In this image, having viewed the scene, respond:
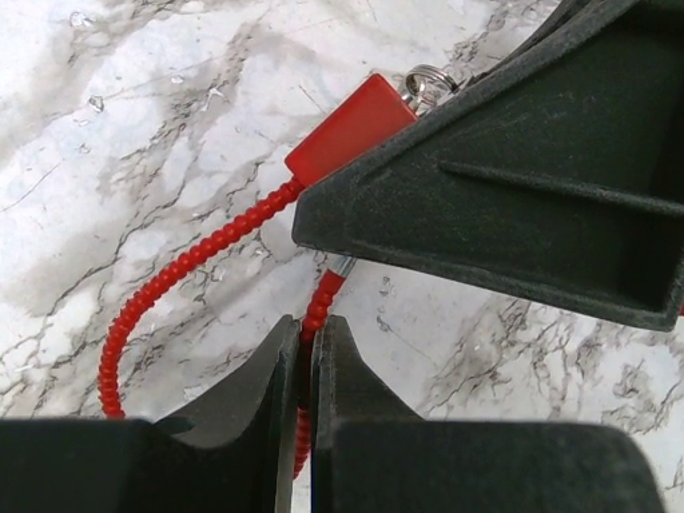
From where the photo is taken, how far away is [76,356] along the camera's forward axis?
217mm

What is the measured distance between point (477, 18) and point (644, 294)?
0.309 meters

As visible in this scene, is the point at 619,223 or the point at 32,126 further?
the point at 32,126

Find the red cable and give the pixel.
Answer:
[190,254]

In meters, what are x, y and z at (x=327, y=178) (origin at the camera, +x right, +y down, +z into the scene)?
(-0.003, -0.017, 0.117)

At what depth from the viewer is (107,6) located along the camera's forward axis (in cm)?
26.3

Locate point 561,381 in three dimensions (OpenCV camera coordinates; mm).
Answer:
(129, 73, 307)

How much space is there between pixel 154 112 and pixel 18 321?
0.115m

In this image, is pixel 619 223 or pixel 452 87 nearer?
pixel 619 223

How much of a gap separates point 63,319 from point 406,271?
0.553 feet

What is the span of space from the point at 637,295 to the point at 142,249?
201mm

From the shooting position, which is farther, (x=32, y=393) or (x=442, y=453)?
(x=32, y=393)

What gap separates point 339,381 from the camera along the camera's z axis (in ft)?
0.307

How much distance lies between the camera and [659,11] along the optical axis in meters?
0.097

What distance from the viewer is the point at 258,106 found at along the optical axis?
11.01 inches

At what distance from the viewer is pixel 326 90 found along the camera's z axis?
0.299 meters

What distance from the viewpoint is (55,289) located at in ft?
0.722

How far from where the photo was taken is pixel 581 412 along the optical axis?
0.306 meters
